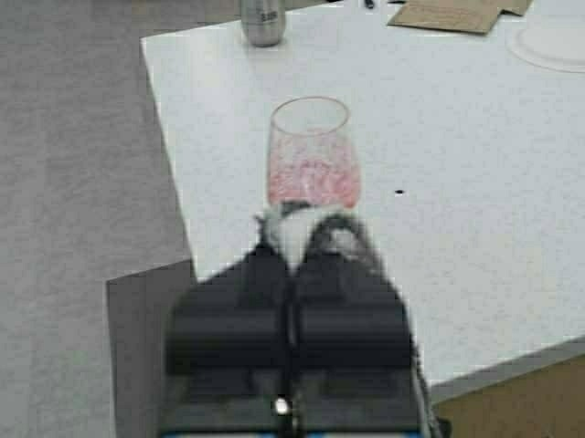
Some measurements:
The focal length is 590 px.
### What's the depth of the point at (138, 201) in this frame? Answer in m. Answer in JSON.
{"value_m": 2.055}

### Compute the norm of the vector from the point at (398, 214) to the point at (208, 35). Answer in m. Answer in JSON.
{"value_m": 0.618}

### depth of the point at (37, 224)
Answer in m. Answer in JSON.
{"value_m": 1.994}

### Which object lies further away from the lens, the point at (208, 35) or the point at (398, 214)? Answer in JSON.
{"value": "point at (208, 35)"}

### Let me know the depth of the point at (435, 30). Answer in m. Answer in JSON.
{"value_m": 1.040}

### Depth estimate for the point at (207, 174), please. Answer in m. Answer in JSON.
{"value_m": 0.748}

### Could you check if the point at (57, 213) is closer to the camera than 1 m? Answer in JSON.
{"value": false}

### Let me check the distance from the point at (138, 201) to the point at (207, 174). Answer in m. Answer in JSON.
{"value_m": 1.394}

